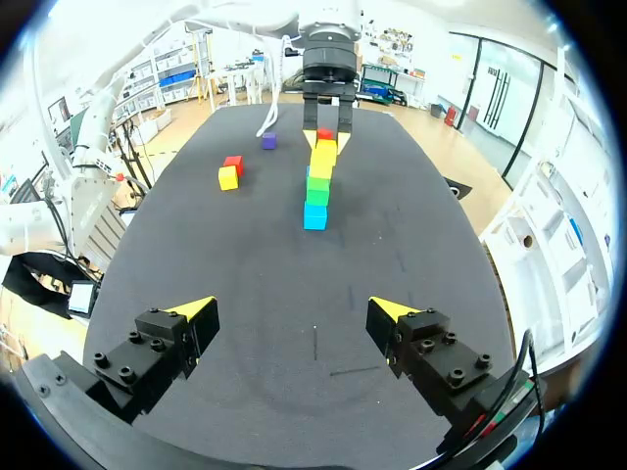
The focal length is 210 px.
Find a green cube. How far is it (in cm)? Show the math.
Pixel: (318, 191)
Edge pixels: (316, 205), (319, 179)
Apparent span = sqrt((319 - 316)^2 + (205 - 179)^2) = 26 px
Real span ≈ 3.6 cm
Depth = focal length * real span / apparent span = 210 * 3.6 / 26 = 29.1 cm
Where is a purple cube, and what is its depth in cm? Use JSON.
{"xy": [268, 139], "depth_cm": 42.8}
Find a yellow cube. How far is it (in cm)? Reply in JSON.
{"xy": [227, 173], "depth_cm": 33.6}
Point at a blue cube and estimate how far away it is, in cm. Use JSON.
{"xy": [314, 220], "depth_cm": 28.9}
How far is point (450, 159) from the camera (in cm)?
212.2
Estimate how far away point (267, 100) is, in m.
2.997
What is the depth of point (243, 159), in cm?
41.9
